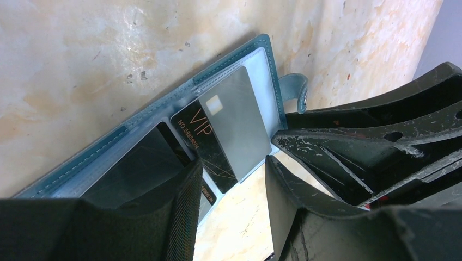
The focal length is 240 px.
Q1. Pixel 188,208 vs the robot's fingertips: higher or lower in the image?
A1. Lower.

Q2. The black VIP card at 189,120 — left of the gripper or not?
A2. Yes.

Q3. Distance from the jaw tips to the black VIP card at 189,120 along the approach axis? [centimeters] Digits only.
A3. 0.8

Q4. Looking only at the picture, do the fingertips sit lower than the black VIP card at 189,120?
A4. Yes.

